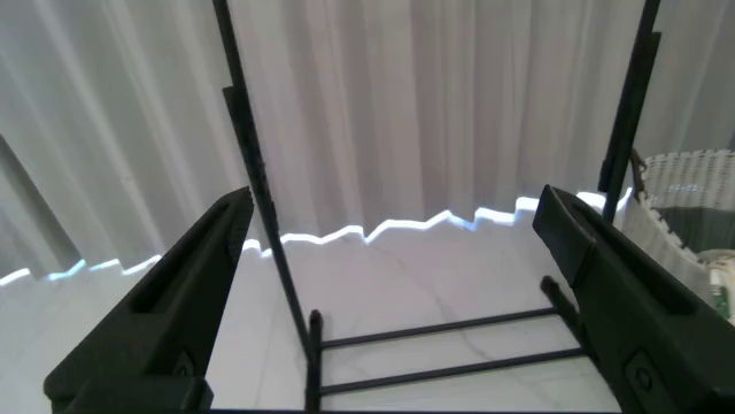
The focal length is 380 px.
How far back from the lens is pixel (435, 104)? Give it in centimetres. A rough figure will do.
125
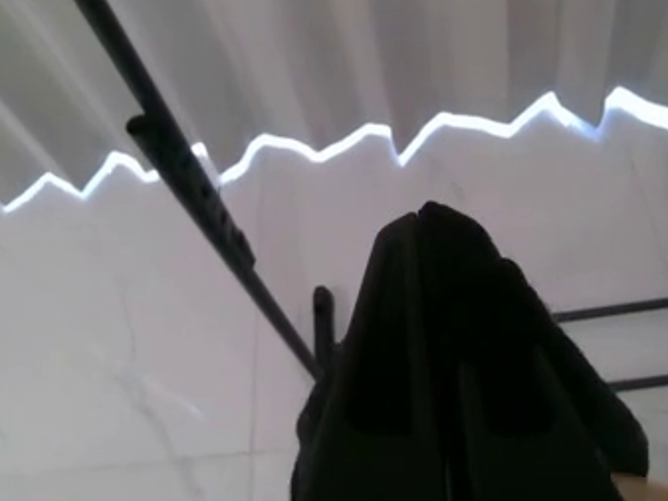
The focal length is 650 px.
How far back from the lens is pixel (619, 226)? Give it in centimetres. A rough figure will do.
124
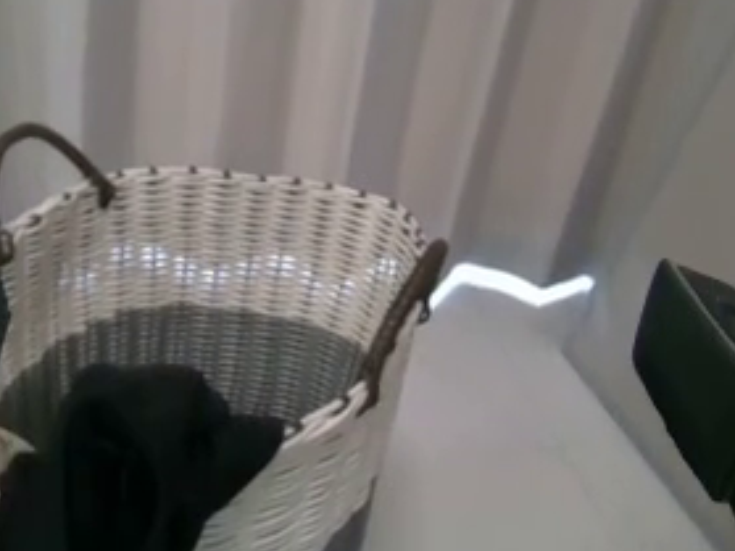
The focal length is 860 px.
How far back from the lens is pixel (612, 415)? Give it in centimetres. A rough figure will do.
135
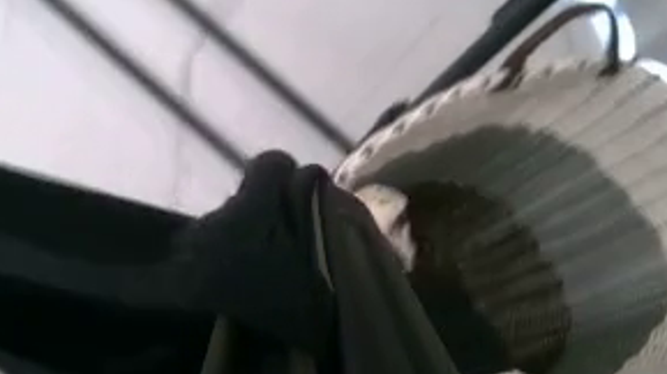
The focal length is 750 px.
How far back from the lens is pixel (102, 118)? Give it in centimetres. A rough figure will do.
103
